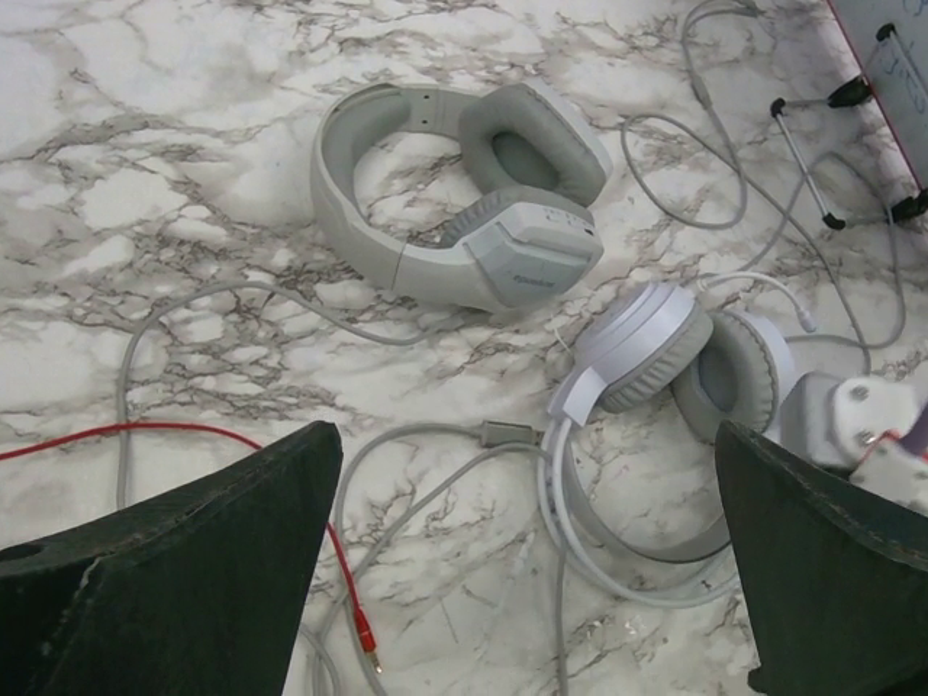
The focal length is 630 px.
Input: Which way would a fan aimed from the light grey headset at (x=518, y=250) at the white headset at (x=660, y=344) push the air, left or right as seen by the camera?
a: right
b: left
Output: a
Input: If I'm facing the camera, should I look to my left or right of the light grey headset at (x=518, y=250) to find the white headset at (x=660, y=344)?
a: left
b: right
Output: a
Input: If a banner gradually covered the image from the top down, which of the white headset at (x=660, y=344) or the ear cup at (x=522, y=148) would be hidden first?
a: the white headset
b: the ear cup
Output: b
